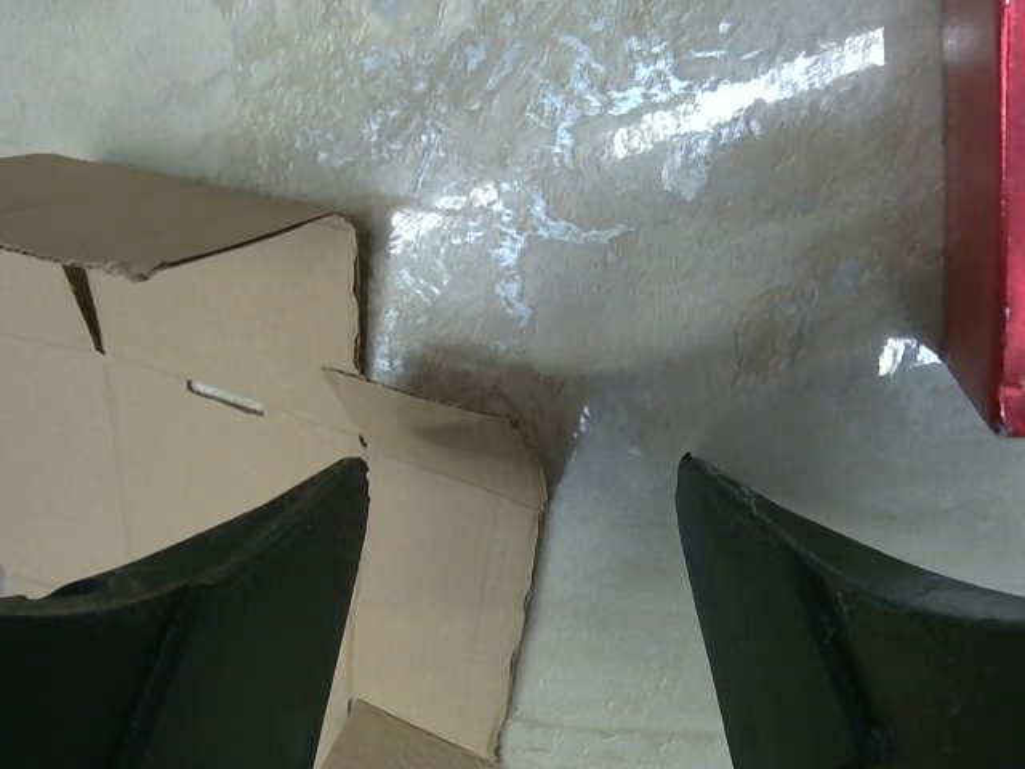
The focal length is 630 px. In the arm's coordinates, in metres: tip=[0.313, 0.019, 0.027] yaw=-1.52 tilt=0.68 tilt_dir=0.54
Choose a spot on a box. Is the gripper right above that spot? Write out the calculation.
Box: at (180, 316)
Where the gripper would land: (541, 446)
Gap right in the image ≈ -0.119 m
Gap up in the image ≈ 0.027 m
Image right, in the arm's axes = (cos(yaw), sin(yaw)) = (cos(-1.52), sin(-1.52)) = (0.051, -0.999)
Image up, in the arm's axes = (-sin(yaw), cos(yaw)) = (0.999, 0.051)
Move = gap right × image right + gap up × image up = -0.119 × (0.051, -0.999) + 0.027 × (0.999, 0.051) = (0.021, 0.120) m
Target = tip + move = (0.313, 0.019) + (0.021, 0.120) = (0.334, 0.139) m
Distance to move = √(0.021² + 0.120²) = 0.122 m
Lined up (within 0.02 m)? 0.122 ≥ 0.02, so no
